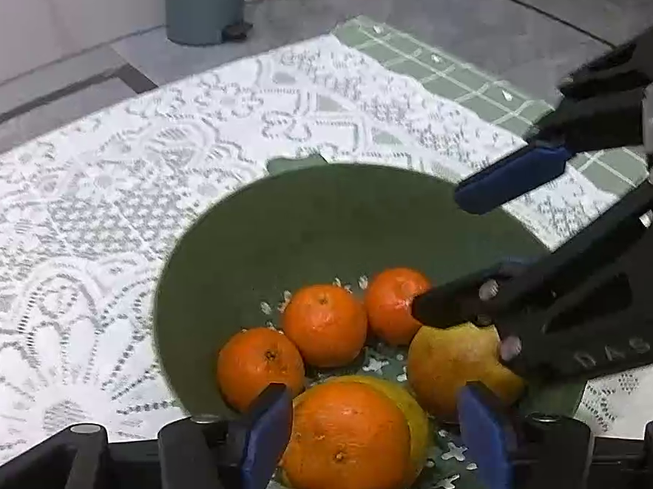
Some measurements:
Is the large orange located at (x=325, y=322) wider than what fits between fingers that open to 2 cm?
Yes

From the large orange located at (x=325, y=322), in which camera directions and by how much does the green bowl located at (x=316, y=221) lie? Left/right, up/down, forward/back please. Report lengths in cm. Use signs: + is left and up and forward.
0.7, 5.4, 3.2

